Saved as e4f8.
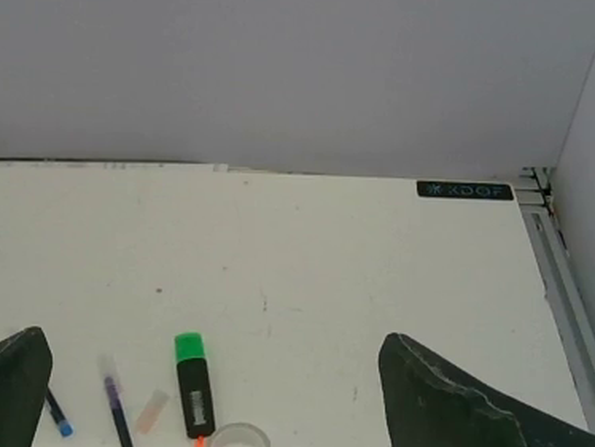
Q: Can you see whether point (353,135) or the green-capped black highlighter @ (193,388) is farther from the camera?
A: point (353,135)
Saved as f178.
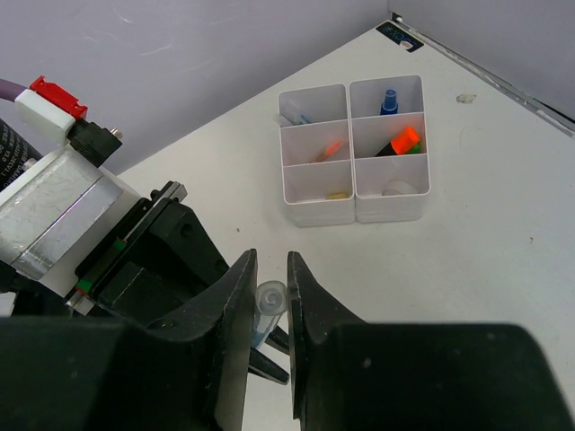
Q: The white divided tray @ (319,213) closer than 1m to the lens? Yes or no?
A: yes
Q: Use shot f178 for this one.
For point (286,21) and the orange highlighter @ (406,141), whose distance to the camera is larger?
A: point (286,21)
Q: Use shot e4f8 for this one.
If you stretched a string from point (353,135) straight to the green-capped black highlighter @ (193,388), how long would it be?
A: approximately 0.412m
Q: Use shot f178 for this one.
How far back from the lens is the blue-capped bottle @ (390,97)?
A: approximately 0.446m
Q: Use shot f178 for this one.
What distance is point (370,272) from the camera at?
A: approximately 0.479m
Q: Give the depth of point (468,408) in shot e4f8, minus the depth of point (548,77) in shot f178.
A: -0.446m
